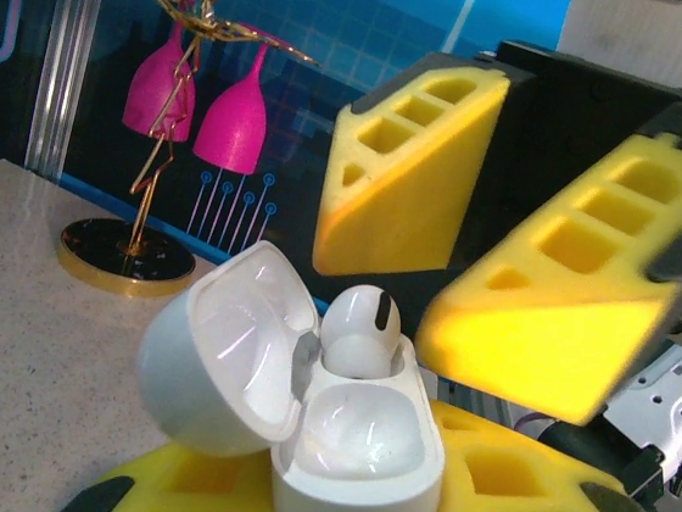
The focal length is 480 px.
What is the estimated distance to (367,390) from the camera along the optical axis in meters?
0.07

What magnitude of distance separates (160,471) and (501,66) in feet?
0.40

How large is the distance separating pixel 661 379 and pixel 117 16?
2.584 feet

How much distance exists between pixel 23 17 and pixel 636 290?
2.608 feet

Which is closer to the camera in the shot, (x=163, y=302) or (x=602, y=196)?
(x=602, y=196)

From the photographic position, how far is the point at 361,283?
0.71 metres

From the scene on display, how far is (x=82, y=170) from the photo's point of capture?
2.473ft

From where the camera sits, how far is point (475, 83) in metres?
0.11

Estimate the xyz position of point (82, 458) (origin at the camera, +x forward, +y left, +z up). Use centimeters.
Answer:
(33.0, 18.1, -14.2)

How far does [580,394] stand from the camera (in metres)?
0.08

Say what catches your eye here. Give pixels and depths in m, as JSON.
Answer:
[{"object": "open white charging case", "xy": [359, 445], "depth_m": 0.058}]

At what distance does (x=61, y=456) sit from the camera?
32.6 cm

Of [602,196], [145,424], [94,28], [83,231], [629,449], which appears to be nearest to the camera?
[602,196]

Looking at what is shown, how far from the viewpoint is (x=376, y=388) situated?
70 mm

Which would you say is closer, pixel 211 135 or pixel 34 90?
pixel 211 135

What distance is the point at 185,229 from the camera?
2.443ft

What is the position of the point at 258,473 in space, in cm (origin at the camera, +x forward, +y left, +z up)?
(6.4, 1.1, -2.9)

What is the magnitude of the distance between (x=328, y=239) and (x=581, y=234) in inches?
1.83
